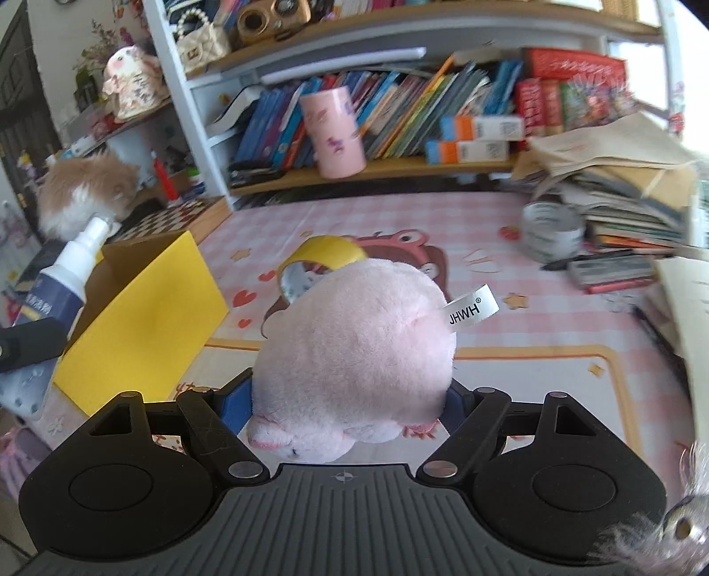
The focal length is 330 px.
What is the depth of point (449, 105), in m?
0.506
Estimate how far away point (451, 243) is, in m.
0.409
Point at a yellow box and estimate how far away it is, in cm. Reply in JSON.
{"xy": [156, 302], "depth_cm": 29.2}
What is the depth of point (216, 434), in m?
0.067
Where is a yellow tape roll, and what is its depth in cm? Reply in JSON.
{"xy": [333, 253], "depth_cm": 29.7}
